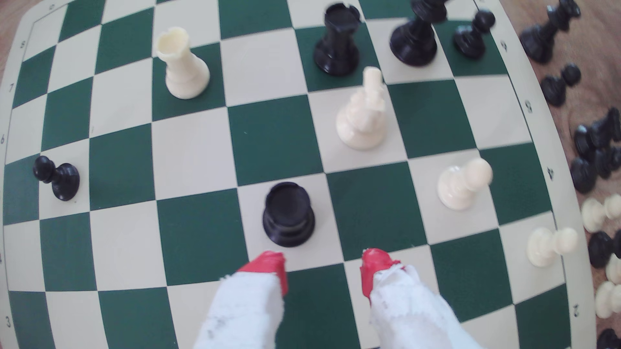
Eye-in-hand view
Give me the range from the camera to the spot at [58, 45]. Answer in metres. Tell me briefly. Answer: The range from the camera to the spot at [58, 45] is 0.173 meters.
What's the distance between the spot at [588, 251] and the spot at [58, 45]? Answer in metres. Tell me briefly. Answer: Between the spot at [588, 251] and the spot at [58, 45], the distance is 0.331 meters.
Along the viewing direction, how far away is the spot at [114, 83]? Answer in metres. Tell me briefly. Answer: The estimated depth of the spot at [114, 83] from the camera is 0.169 meters.
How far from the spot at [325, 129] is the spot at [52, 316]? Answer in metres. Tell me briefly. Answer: The spot at [325, 129] lies at a distance from the spot at [52, 316] of about 0.163 meters.
